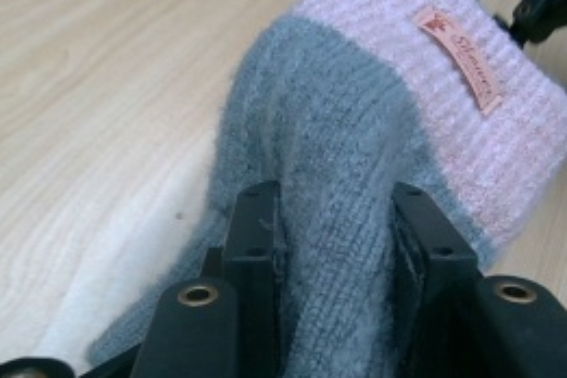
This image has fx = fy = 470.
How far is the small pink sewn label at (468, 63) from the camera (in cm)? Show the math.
Real size ≈ 3.1 cm
Edges: (426, 6), (498, 105)
Size in pixels = √((498 − 426)² + (105 − 6)²) = 122 px
Distance from the camera = focal length × real size / size in pixels = 470 × 3.1 / 122 = 11.9 cm
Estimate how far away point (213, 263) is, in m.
0.094
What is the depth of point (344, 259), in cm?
9.0
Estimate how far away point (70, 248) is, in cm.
21.2
